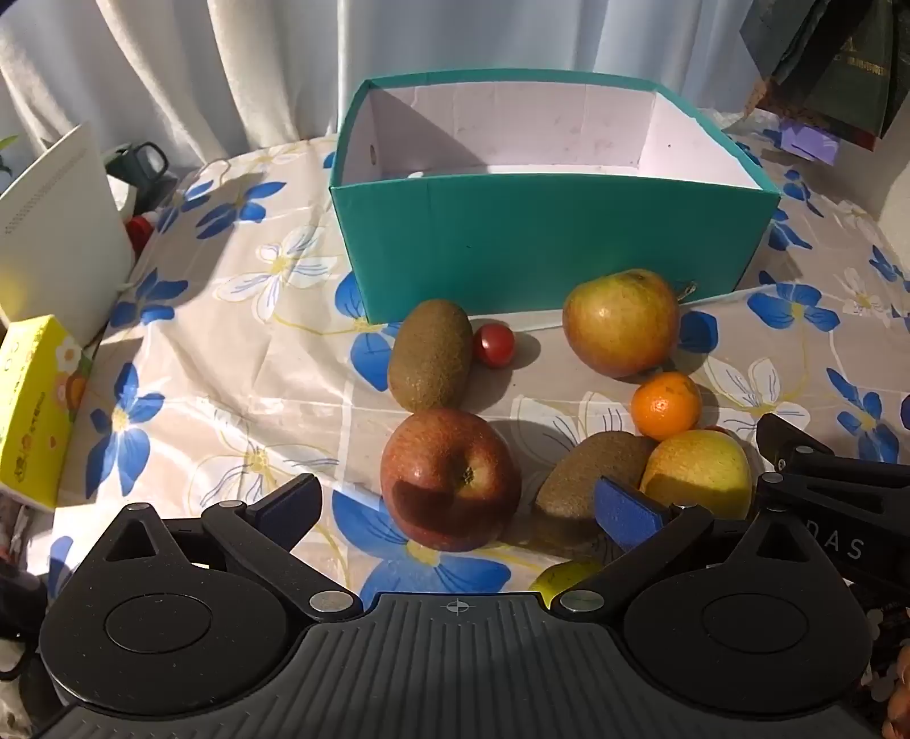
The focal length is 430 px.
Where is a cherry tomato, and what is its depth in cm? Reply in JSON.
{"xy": [495, 344], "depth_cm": 24.9}
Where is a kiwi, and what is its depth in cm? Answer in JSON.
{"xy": [430, 355], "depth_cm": 22.6}
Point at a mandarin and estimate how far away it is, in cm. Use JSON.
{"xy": [665, 405], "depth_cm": 20.3}
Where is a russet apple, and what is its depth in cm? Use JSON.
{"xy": [621, 322], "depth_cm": 20.9}
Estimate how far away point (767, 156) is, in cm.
45.6
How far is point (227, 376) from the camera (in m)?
0.27
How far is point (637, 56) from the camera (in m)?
0.42
